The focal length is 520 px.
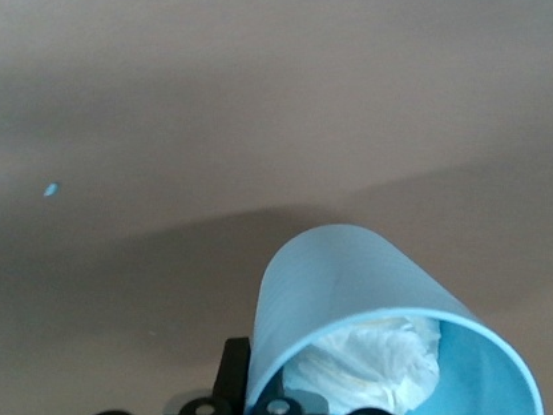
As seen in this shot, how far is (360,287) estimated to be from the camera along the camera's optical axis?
0.443 ft

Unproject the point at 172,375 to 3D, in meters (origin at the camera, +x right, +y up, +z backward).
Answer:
(-0.056, -0.090, -0.283)

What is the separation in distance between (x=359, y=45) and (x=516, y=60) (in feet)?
0.221

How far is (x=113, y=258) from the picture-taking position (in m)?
0.254

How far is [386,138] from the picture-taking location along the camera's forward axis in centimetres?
22.8

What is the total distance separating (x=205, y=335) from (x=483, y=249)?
14.7cm

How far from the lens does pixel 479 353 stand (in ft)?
0.518

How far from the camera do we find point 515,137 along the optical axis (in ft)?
0.742

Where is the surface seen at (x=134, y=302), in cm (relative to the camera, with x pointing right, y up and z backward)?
(-7.1, -4.8, -26.4)

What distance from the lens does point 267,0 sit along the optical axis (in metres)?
0.206

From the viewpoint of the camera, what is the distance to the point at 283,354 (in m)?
0.123

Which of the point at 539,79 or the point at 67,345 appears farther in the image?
the point at 67,345

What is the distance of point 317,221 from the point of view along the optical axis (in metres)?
0.246

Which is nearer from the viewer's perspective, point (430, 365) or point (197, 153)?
point (430, 365)

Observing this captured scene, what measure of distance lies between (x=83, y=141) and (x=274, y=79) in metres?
0.090

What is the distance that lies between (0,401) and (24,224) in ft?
0.375

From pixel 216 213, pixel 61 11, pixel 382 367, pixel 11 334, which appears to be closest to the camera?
pixel 382 367

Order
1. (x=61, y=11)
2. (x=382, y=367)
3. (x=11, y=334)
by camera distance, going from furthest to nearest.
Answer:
1. (x=11, y=334)
2. (x=61, y=11)
3. (x=382, y=367)

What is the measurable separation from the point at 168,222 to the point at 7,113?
0.085 metres

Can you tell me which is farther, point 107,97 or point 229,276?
point 229,276

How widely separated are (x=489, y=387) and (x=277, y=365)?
7.1cm

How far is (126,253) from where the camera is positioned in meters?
0.252

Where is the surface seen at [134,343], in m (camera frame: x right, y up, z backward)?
(-0.074, -0.071, -0.275)
